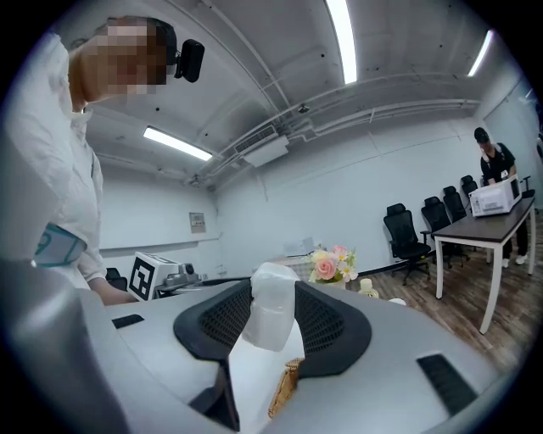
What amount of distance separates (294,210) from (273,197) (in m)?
0.564

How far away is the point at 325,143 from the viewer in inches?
90.90

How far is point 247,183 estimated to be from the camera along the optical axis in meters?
3.122

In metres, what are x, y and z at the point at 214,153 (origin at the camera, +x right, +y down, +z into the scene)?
(-1.139, -1.239, 2.228)

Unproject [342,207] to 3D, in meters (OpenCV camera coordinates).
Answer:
(1.278, -0.183, 2.183)

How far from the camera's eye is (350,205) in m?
2.116

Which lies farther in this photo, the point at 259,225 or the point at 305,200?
the point at 259,225

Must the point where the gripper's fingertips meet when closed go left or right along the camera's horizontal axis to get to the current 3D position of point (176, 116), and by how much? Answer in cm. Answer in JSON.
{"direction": "left", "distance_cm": 163.4}

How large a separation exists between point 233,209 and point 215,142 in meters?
1.685

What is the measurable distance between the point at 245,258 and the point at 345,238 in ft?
7.542

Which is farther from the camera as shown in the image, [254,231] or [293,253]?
[254,231]

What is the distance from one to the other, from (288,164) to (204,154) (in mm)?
1684

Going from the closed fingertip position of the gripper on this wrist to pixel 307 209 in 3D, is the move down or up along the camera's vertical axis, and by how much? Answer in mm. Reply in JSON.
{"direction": "up", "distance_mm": 199}

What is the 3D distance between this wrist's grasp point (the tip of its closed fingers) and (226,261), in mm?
3656

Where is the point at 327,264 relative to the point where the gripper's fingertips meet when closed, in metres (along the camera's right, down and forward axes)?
(0.123, 0.047, 0.147)

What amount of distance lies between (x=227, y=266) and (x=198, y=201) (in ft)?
6.409

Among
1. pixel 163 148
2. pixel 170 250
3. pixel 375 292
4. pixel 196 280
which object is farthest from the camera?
pixel 170 250

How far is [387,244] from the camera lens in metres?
1.806

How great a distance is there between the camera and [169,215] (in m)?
2.390

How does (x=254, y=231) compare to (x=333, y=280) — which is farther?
(x=254, y=231)

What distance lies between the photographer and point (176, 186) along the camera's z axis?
8.727 ft

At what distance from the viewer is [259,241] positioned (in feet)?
9.581

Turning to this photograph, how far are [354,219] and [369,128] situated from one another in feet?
6.224

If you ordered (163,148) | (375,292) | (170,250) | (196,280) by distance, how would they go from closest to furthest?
(196,280) → (375,292) → (163,148) → (170,250)

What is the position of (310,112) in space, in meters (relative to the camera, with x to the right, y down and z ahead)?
(0.701, -1.968, 1.957)

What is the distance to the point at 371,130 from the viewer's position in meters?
1.897

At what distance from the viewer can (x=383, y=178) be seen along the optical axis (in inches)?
72.61
